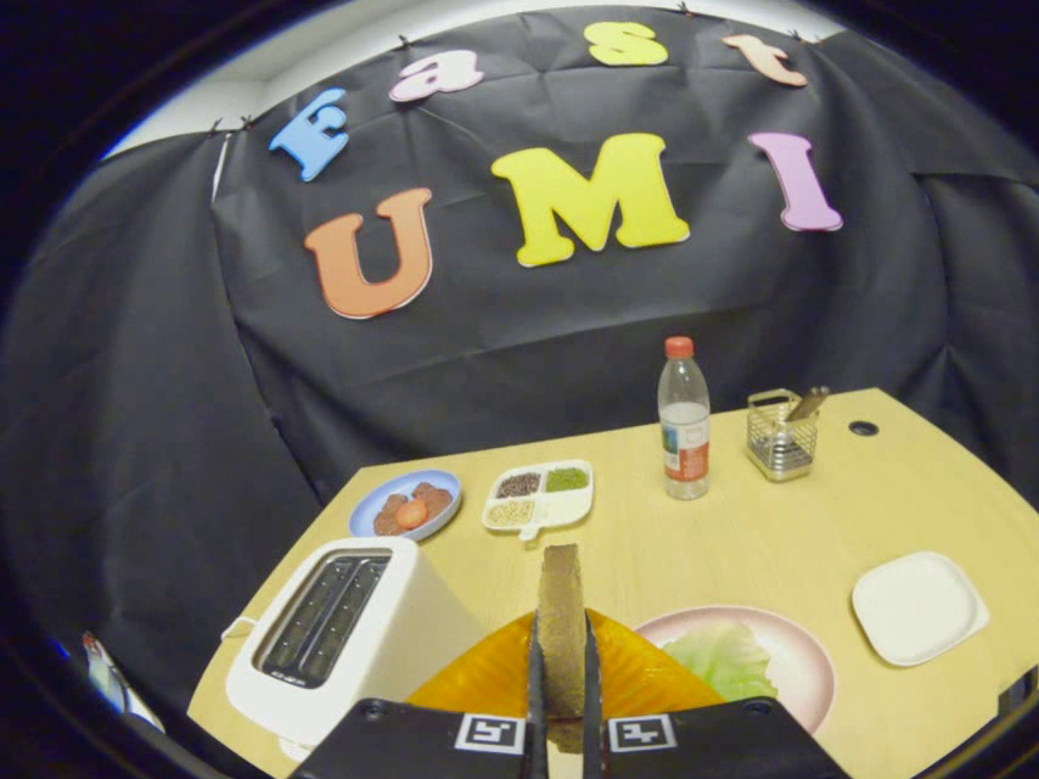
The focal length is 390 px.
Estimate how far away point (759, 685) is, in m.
0.212
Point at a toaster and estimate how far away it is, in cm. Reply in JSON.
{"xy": [361, 628], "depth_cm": 18.5}
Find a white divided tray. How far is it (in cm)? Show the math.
Position in the image: (545, 509)
Edge pixels: (483, 509), (592, 493)
Apparent size = √((592 − 483)² + (509 − 493)²) = 110 px
Real size ≈ 16.6 cm
Depth = focal length × real size ÷ apparent size = 390 × 16.6 ÷ 110 = 58.9 cm
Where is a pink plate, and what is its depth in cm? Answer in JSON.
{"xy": [799, 671], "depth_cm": 21.8}
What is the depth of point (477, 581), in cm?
43.6
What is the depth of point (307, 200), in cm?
60.0
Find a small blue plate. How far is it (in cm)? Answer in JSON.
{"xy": [361, 521], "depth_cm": 57.0}
